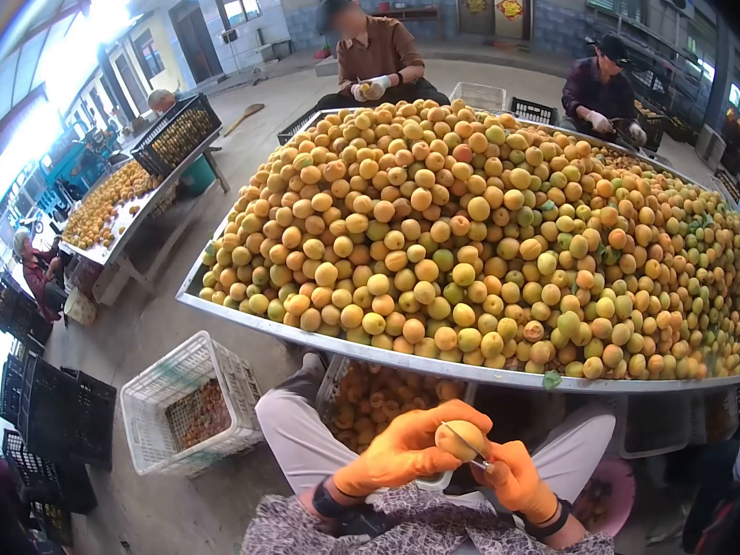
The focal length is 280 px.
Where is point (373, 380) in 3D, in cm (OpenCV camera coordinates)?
(0.8, 27.4, 71.9)

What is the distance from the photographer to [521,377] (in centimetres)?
41.9

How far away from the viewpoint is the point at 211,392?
89.8 cm

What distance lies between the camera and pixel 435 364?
0.459 meters

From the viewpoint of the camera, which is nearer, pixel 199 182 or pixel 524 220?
pixel 524 220

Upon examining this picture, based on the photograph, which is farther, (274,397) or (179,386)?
(179,386)

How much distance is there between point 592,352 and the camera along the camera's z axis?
39.8cm

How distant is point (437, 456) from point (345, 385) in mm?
527

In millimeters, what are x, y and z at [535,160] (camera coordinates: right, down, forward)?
(369, -261, 515)

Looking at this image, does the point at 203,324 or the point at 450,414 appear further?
the point at 203,324

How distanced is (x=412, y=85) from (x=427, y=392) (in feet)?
4.388

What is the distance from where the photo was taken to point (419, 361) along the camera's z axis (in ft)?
1.529

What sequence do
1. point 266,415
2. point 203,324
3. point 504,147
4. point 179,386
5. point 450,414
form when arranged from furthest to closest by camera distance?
point 203,324
point 179,386
point 504,147
point 266,415
point 450,414

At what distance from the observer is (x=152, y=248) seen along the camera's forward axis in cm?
134.6

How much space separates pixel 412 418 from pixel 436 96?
127.7 centimetres

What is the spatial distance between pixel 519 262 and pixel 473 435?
43.7cm

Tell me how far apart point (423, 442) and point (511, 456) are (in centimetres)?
10.5

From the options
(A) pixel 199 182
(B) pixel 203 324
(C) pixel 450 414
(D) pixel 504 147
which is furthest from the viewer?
(A) pixel 199 182

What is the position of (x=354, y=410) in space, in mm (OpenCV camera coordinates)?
(-39, 330, 650)

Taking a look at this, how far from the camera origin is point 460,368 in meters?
0.448

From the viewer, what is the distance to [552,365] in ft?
1.490

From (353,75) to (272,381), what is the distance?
150.6 centimetres

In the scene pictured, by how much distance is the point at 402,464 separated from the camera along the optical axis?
209mm
